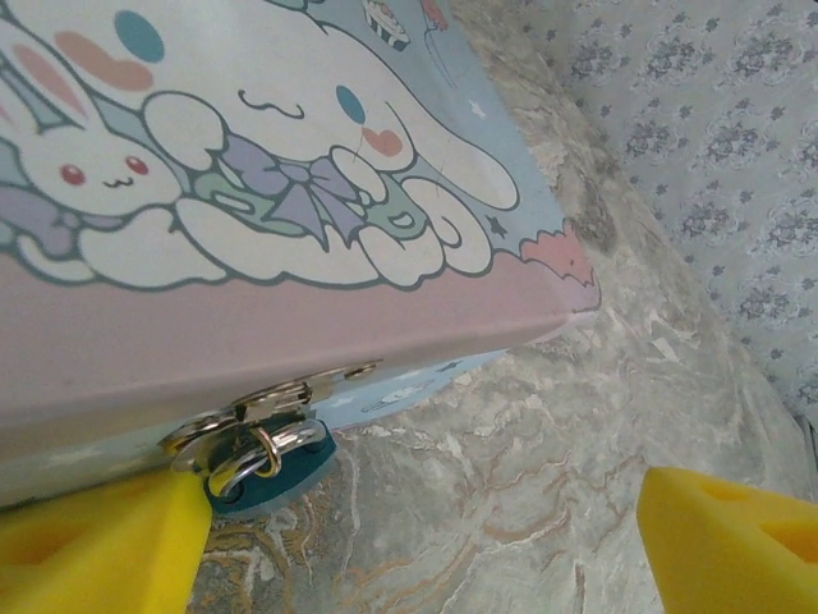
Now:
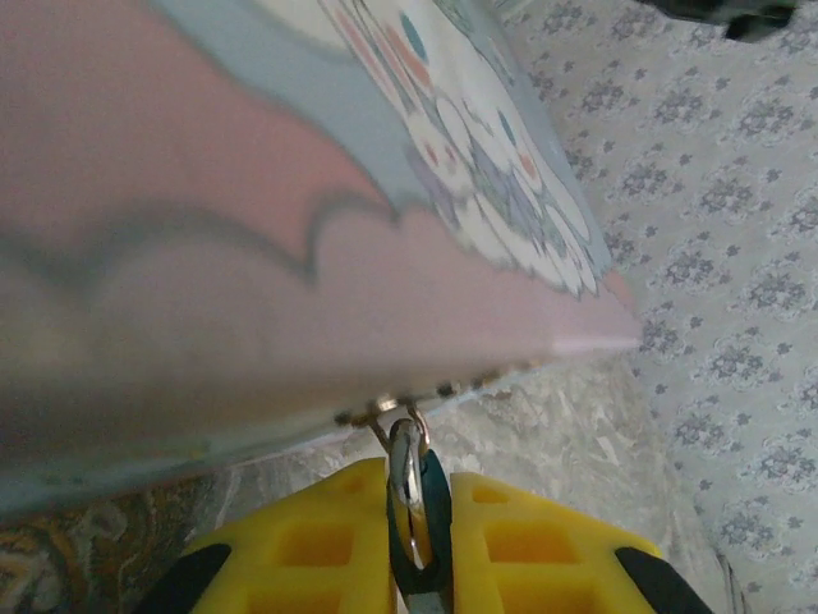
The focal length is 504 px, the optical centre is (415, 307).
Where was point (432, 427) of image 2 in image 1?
[494, 382]
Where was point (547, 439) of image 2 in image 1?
[602, 358]
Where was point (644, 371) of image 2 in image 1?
[698, 256]
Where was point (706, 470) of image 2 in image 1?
[775, 339]
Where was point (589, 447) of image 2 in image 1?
[645, 352]
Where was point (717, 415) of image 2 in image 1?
[781, 284]
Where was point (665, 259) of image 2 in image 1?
[704, 137]
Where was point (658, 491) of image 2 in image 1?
[724, 373]
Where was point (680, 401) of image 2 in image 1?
[740, 278]
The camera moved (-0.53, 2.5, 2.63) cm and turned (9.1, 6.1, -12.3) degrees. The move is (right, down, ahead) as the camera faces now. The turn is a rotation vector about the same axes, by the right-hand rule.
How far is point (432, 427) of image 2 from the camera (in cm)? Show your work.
Same point in image 1: (494, 382)
Lens distortion: small
With the camera's turn undone = (494, 382) rotated by (-9.1, -6.1, 12.3) degrees = (415, 475)
Parallax in y = 475 − 427 = 48 px
Pixels from centre = 475 − 307 = 168 px
Depth = (focal length × move down − pixels from centre × move ahead) / parallax = (504 × 2.5 − 168 × 2.63) / 48 = (1260 − 441.84) / 48 = 818.16 / 48 = 17.0 cm
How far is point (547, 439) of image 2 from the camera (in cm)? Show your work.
Same point in image 1: (602, 358)
Lens distortion: small
With the camera's turn undone = (602, 358) rotated by (-9.1, -6.1, 12.3) degrees = (525, 471)
Parallax in y = 471 − 439 = 32 px
Pixels from centre = 471 − 307 = 164 px
Depth = (focal length × move down − pixels from centre × move ahead) / parallax = (504 × 2.5 − 164 × 2.63) / 32 = (1260 − 431.32) / 32 = 828.68 / 32 = 25.9 cm
